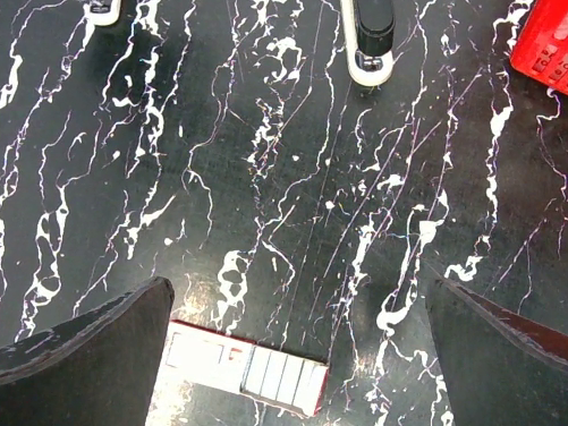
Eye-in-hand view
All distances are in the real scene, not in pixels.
Prompt: What's the length of the vector from the spot at (285, 70) to the spot at (480, 287)?
Response: about 241 mm

Prompt: How far does the spot at (342, 92) sit from the spot at (397, 134)?
Response: about 59 mm

Prompt: From where this photo was taken, how far away is the spot at (314, 273)?
Response: about 352 mm

Prompt: Can you tell me whether the spot at (76, 333) or the spot at (480, 287) is closer to the camera?
Response: the spot at (76, 333)

Prompt: What is the distance between the spot at (76, 333) and the spot at (314, 273), measured point to point?
Response: about 267 mm

Prompt: how far away is the spot at (239, 169) from the camera in this shot
Response: about 376 mm

